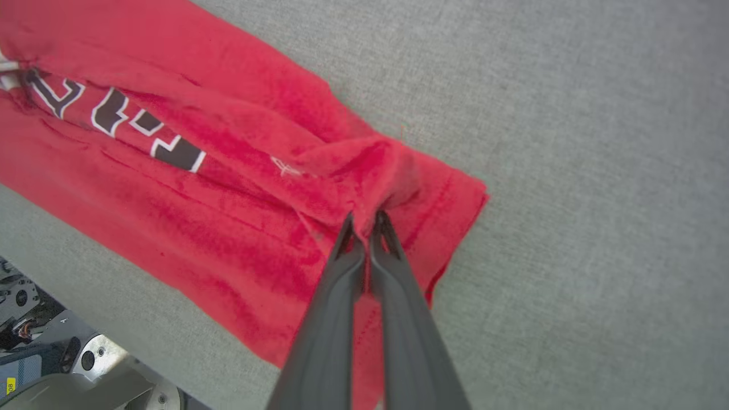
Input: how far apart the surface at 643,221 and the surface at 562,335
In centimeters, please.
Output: 6.8 cm
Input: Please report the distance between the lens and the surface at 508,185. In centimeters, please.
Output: 13.7 cm
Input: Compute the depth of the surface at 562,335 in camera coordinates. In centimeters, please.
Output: 13.0 cm
